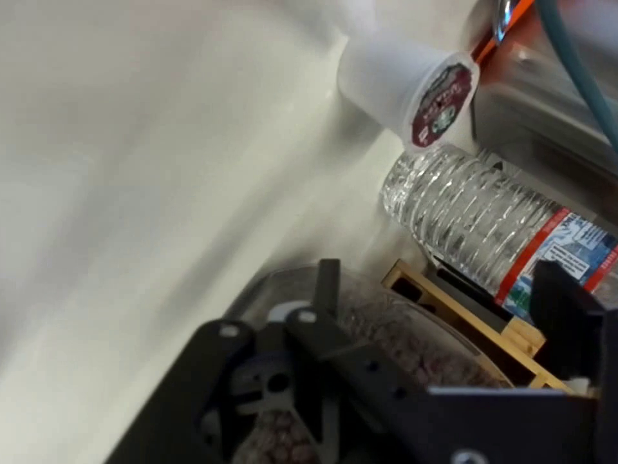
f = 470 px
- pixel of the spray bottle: Can't see any spray bottle
